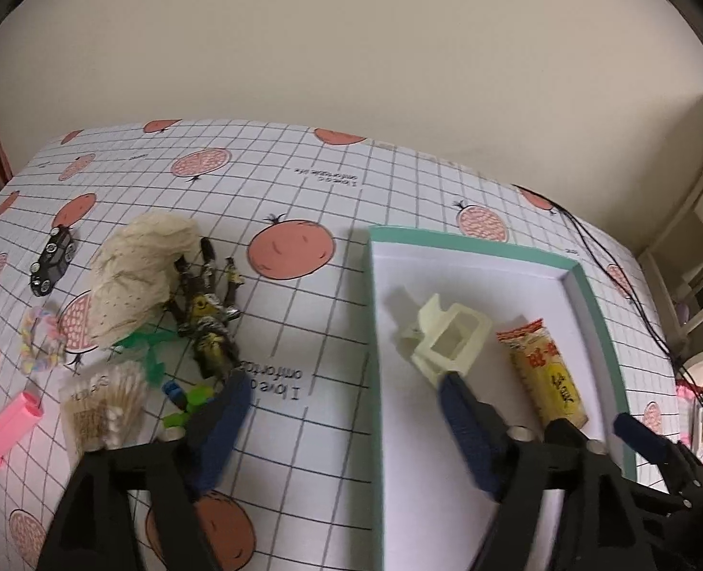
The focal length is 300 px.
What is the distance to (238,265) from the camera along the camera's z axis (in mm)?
214

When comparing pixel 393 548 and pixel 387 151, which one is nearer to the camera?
pixel 393 548

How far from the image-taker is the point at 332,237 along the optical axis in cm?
24.3

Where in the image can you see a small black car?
(52, 258)

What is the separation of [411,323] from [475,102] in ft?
1.116

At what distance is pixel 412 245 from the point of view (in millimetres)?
227

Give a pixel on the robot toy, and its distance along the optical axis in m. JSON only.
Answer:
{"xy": [206, 317], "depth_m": 0.154}

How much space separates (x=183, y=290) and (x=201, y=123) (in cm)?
32.2

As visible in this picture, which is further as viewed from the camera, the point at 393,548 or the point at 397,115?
the point at 397,115

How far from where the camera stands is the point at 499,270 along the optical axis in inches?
9.73

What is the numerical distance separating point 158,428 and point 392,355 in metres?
0.159

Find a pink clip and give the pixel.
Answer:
(7, 430)

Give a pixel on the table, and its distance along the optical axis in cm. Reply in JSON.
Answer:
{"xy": [325, 332], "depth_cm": 19.3}

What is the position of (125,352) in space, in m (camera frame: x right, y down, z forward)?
(-0.158, 0.045, 0.157)

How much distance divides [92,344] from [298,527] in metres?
0.192

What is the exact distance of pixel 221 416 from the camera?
76mm

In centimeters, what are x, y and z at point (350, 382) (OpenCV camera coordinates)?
(-0.1, 6.0, 17.5)

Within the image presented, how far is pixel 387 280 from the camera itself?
0.221m

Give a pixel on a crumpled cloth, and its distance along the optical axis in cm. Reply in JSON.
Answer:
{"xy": [138, 275], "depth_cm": 14.9}

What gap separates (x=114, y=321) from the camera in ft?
0.419

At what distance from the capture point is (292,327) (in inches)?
7.52

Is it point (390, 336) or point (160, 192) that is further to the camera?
point (160, 192)
